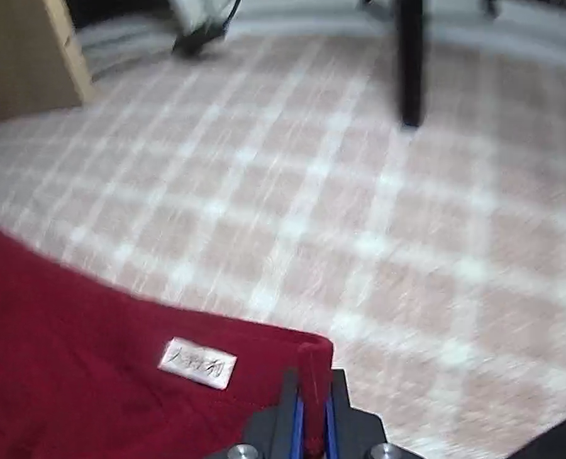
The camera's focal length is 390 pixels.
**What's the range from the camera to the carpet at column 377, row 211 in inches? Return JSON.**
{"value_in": 7.6}

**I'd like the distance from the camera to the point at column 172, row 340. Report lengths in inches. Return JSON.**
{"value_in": 6.4}

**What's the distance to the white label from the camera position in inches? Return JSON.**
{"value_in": 6.0}

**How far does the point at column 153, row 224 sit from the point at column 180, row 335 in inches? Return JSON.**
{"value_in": 3.6}

